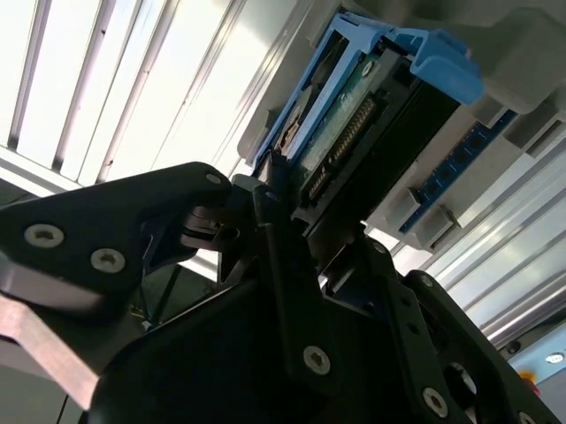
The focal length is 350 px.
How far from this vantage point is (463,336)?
99 mm

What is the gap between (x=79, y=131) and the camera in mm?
305

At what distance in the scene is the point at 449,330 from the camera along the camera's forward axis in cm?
10.2

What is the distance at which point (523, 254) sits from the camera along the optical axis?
0.350 m

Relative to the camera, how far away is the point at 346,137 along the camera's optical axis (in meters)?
0.114

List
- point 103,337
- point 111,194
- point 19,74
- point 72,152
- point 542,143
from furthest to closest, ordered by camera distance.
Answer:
point 72,152 > point 19,74 > point 542,143 > point 111,194 > point 103,337

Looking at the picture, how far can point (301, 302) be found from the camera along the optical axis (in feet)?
0.251

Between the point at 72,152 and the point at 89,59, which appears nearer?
the point at 89,59

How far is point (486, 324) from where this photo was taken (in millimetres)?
406

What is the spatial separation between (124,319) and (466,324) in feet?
0.306

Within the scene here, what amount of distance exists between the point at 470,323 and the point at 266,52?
232 millimetres

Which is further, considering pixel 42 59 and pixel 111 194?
pixel 42 59

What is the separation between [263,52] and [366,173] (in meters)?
0.191

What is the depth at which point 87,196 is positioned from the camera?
0.263ft

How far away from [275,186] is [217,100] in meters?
0.177

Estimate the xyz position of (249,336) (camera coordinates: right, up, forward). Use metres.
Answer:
(-0.006, -0.026, 0.071)

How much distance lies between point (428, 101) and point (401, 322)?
2.41 inches

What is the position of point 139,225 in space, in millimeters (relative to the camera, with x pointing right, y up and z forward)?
(-33, -4, 81)

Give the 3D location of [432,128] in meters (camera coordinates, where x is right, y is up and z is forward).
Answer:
(0.044, 0.024, 0.101)

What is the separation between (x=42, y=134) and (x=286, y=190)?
0.279 meters

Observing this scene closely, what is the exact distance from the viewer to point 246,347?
0.225 ft

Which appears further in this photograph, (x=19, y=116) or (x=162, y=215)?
(x=19, y=116)

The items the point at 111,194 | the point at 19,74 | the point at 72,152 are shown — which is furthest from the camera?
the point at 72,152
